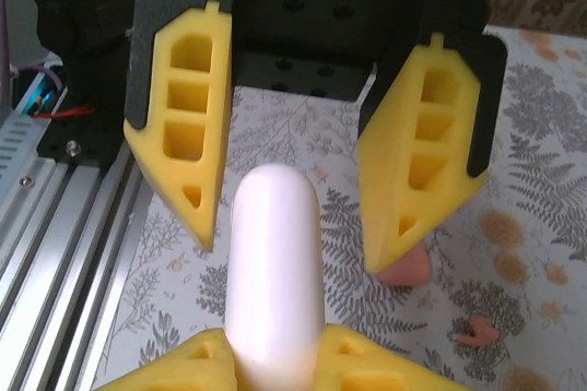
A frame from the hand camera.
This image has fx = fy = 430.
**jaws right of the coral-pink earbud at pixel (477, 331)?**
no

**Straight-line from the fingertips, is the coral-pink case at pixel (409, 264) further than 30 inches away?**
no

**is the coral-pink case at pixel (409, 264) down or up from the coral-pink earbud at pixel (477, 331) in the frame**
up

